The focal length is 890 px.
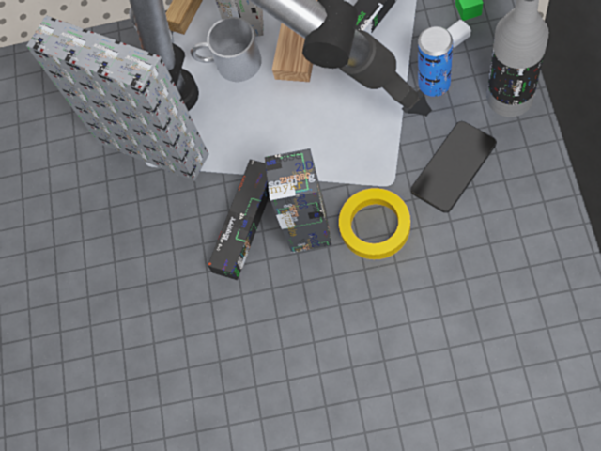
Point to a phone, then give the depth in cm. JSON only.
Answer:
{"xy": [454, 166], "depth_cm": 142.5}

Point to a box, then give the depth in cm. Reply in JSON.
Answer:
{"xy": [298, 199], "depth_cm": 122.9}

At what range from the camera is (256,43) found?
1.506m

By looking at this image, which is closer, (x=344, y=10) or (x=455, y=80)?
(x=344, y=10)

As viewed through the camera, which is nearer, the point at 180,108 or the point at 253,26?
the point at 180,108

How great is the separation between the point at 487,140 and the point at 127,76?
0.586 metres

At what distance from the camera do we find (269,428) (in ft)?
4.324

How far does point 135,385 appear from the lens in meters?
1.368

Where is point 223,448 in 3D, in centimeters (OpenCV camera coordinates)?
(-11.3, 33.0, 131.6)

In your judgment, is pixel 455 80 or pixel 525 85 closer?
pixel 525 85

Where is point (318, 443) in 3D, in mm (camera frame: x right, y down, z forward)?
(27, 319, 1301)

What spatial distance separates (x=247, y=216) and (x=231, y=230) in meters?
0.034

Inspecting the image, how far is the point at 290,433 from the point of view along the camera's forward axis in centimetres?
131.1

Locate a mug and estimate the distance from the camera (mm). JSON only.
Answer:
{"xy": [229, 43], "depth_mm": 1560}

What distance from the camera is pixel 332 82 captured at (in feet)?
4.978

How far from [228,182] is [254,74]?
0.670ft

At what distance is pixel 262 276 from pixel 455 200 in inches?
12.92

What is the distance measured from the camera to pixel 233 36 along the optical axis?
1544mm

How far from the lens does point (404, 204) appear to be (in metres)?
1.395

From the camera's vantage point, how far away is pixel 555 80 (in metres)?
1.898
